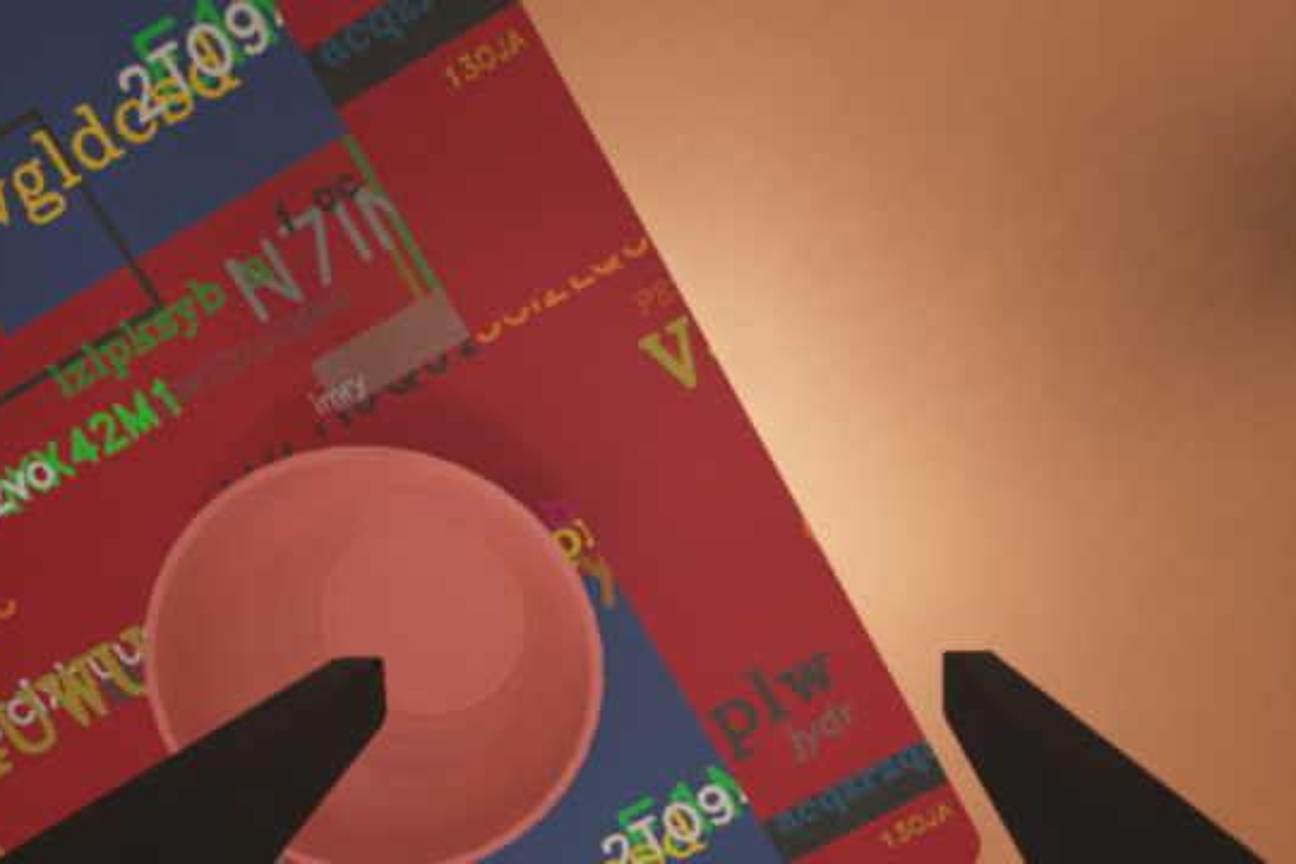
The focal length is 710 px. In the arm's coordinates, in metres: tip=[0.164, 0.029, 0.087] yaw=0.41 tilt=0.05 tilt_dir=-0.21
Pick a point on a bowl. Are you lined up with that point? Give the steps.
Bowl: at (406, 601)
Where the gripper would land: (673, 510)
Error right in the image ≈ -0.087 m
Error up in the image ≈ -0.027 m
Image right, in the arm's axes = (cos(yaw), sin(yaw)) = (cos(0.41), sin(0.41)) = (0.917, 0.399)
Image up, in the arm's axes = (-sin(yaw), cos(yaw)) = (-0.399, 0.917)
Move = error right × image right + error up × image up = -0.087 × (0.917, 0.399) + (-0.027) × (-0.399, 0.917) = (-0.069, -0.059) m
Target = tip + move = (0.164, 0.029) + (-0.069, -0.059) = (0.095, -0.030) m
Length of the move = √((-0.069)² + (-0.059)²) = 0.091 m
Lined up (within 0.02 m)? 0.091 ≥ 0.02, so no
